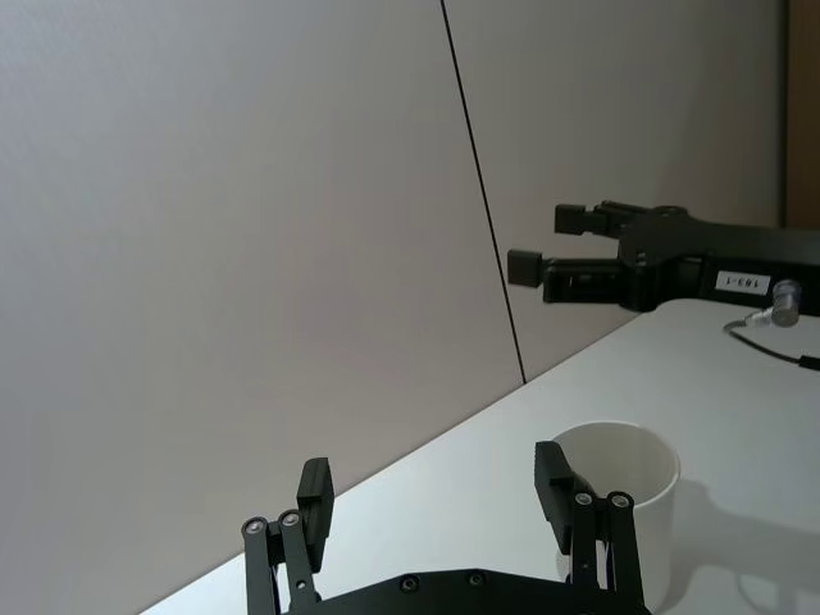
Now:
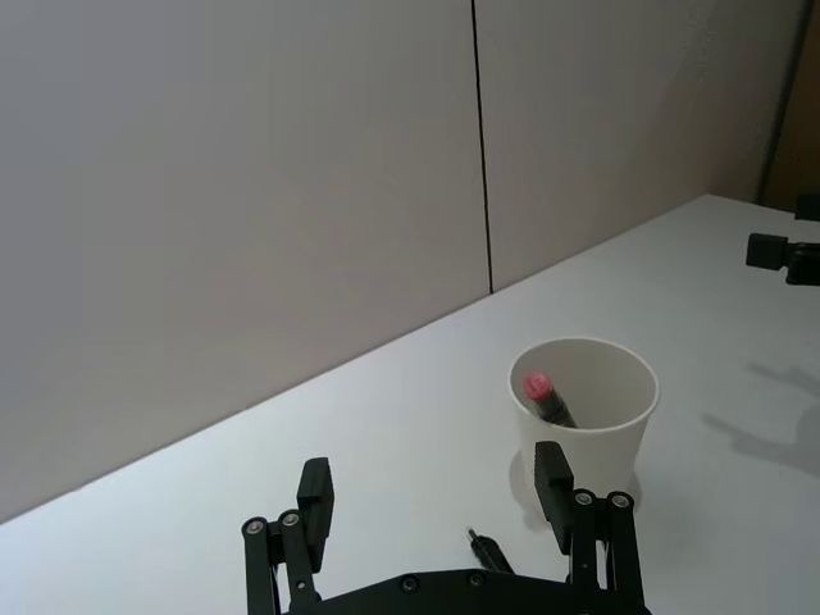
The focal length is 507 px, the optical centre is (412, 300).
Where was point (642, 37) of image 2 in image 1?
[627, 138]
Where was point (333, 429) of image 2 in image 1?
[383, 531]
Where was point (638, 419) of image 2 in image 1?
[662, 494]
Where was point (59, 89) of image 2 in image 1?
[138, 256]
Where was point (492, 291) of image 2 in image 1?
[525, 381]
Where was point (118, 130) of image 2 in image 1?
[183, 281]
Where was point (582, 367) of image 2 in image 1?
[606, 448]
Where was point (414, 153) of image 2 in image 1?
[433, 265]
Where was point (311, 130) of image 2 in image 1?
[341, 259]
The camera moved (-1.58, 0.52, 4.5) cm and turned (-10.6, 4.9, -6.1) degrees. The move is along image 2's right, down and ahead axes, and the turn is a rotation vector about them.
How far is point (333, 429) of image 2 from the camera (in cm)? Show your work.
In image 1: (383, 531)
Lens distortion: small
Corrected for the turn = (383, 531) rotated by (10.6, -4.9, 6.1) degrees = (324, 421)
Parallax in x = 324 - 333 = -9 px, too small to triangulate
Estimated depth ≈ 44.7 cm
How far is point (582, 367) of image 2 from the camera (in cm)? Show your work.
In image 1: (606, 448)
Lens distortion: small
Corrected for the turn = (606, 448) rotated by (10.6, -4.9, 6.1) degrees = (541, 364)
Parallax in x = 541 - 582 = -41 px
Pixels from centre = 541 - 412 = 129 px
Depth = (focal length * move right - pixels from centre * move ahead) / parallax = (507 * (-1.58) - 129 * 4.5) / (-41) = (-801.06 - 580.5) / (-41) = -1381.56 / (-41) = 33.7 cm
